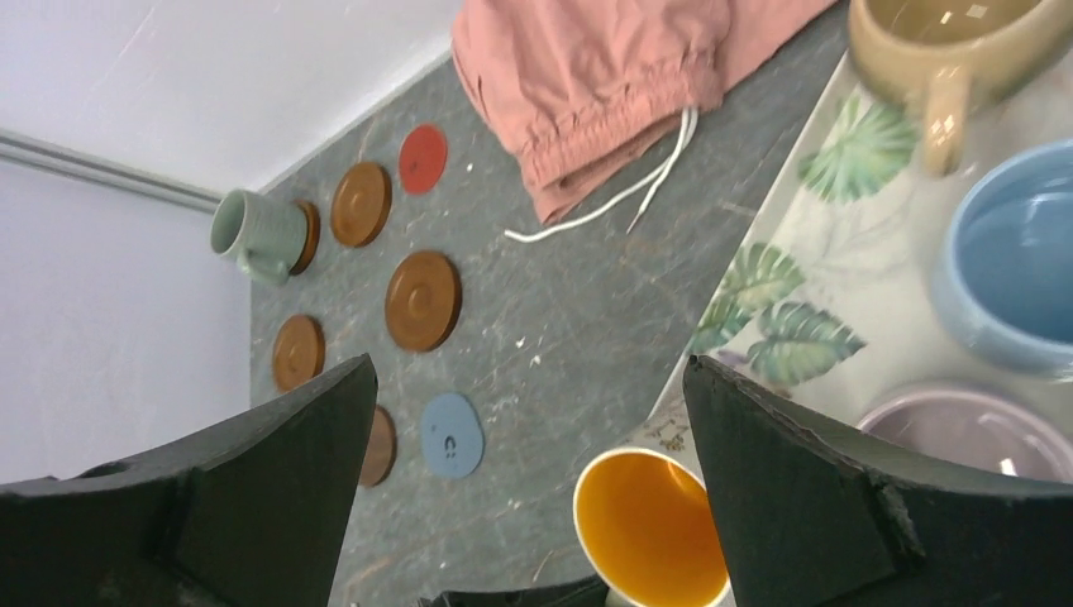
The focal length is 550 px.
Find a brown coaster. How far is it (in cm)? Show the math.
Pixel: (423, 304)
Edge pixels: (423, 251), (423, 350)
Span in the image = 350 - 251 = 99 px
Actual span ≈ 10.7 cm
Depth = focal length * actual span / span in the image = 550 * 10.7 / 99 = 59.4 cm
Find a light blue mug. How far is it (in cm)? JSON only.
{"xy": [1004, 268], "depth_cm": 29.6}
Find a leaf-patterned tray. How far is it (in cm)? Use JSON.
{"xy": [818, 321], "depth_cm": 35.1}
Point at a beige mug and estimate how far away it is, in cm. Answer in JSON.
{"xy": [944, 53], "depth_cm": 25.8}
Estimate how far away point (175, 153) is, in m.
0.776
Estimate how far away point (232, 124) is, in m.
0.734
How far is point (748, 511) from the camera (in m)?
0.106
